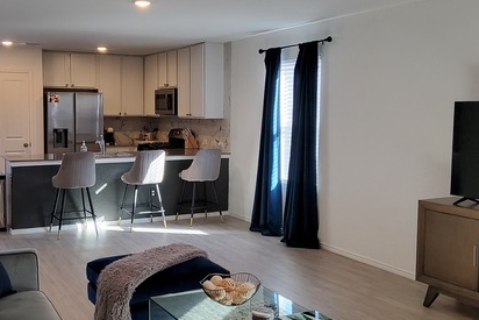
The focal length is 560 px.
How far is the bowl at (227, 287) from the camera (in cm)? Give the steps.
Endpoints: (202, 287), (260, 285)
Real size ~ 31.9 cm
Size in the image = sqrt((260 - 202)**2 + (287 - 285)**2) = 58 px
Distance from the camera = focal length * real size / size in the image = 560 * 31.9 / 58 = 308.0 cm
